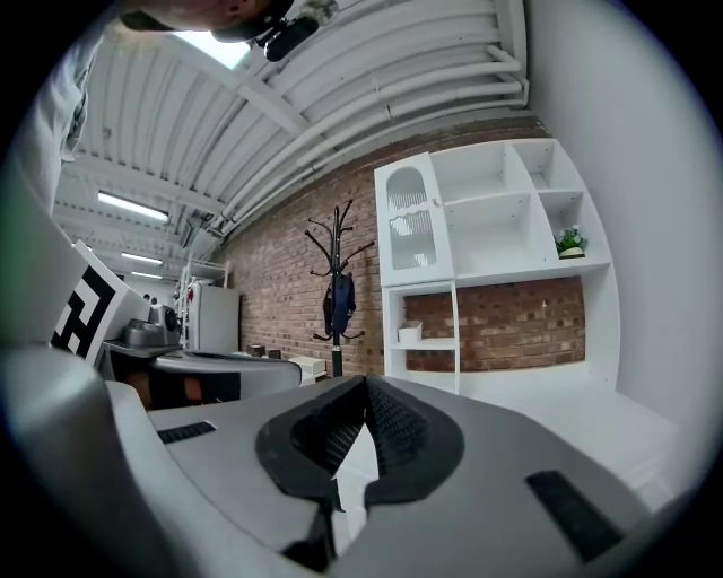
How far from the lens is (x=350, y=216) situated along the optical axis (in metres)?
1.307

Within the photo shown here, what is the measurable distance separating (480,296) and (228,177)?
3091mm

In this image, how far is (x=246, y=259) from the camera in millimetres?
2189

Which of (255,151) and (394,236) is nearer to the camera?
(394,236)

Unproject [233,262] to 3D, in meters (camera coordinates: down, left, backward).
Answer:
(-0.485, 2.180, -2.484)

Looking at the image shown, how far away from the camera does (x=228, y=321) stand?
1862 mm

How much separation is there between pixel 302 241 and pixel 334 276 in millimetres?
932

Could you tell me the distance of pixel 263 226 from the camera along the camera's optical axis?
204.5cm

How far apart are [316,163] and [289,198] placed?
0.620m

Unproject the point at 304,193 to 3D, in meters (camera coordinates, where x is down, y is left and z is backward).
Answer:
(-1.069, 0.635, -1.680)

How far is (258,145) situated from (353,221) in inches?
60.77

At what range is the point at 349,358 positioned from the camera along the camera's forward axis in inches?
45.69

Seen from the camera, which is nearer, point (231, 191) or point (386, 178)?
point (386, 178)

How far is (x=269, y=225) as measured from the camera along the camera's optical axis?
1964mm

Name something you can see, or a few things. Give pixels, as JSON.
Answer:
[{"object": "desktop", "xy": [564, 417]}]

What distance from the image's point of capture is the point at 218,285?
2.571 m

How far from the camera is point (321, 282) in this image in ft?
4.514

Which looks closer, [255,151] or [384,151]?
[384,151]
